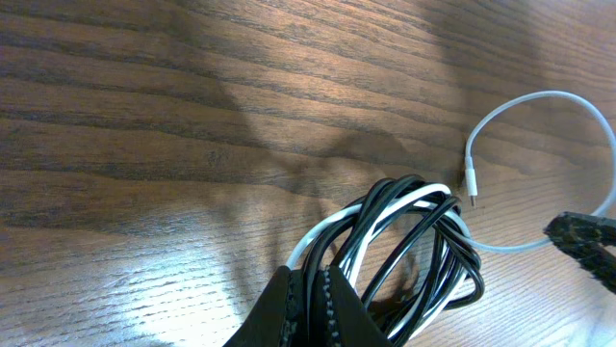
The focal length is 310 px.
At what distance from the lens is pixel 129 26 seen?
3.94 inches

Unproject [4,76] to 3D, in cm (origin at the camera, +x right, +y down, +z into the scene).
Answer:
(-8.5, -2.7, 8.6)

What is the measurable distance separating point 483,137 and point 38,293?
239 mm

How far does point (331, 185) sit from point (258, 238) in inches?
1.65

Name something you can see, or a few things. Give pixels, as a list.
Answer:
- white cord [551,94]

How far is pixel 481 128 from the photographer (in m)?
0.208

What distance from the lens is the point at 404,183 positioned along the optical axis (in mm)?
122

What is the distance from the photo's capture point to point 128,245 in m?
0.106

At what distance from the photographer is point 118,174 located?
103mm

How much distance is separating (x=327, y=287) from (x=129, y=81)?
90mm

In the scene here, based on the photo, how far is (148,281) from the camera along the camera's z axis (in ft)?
0.363

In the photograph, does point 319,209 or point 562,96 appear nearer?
point 319,209

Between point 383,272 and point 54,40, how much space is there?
14.2 centimetres

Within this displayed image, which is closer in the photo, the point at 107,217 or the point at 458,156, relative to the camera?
the point at 107,217

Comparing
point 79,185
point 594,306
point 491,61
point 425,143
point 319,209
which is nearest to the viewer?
point 79,185

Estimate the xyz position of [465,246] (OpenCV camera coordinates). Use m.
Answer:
(0.075, 0.035, 0.151)

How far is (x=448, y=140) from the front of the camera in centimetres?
19.0

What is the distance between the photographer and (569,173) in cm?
28.8
